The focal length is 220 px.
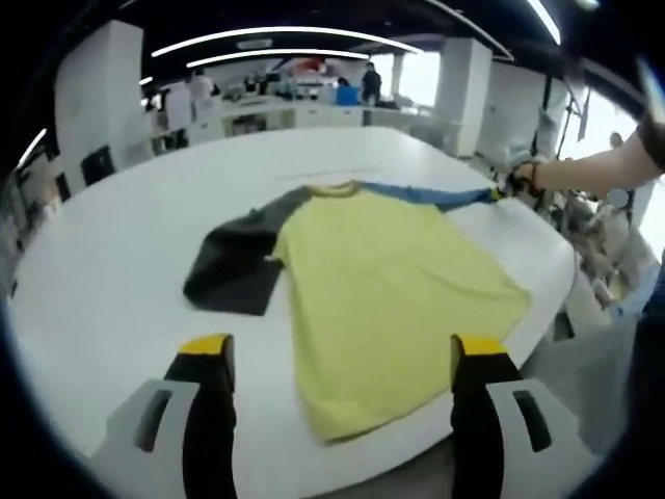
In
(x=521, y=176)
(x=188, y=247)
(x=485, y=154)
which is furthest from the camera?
(x=485, y=154)

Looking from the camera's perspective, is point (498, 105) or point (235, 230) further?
point (498, 105)

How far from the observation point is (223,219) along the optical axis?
1.211ft

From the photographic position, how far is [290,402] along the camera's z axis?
0.165m

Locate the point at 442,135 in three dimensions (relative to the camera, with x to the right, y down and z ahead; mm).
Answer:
(1266, -1383, 2316)

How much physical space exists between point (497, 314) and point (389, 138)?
0.891 m

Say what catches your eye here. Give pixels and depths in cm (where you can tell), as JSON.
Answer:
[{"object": "dark grey sleeve", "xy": [234, 265], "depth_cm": 26.9}, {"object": "garment", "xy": [384, 291], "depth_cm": 27.2}, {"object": "blue sleeve", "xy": [426, 194], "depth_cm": 48.8}, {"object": "white counter", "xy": [104, 281]}]

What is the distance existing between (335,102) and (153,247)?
2.668m

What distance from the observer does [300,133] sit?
877mm

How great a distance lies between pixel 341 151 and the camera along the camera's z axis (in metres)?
0.696

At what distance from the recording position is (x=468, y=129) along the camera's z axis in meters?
3.243

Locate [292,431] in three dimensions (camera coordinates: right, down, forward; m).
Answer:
(-0.043, 0.166, 0.143)

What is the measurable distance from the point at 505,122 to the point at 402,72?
9.375 ft

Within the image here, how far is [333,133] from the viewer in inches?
35.60

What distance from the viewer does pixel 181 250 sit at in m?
0.301

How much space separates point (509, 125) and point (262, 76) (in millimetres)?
5704

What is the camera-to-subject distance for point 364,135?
2.980 ft

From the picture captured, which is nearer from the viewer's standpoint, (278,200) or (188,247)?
(188,247)
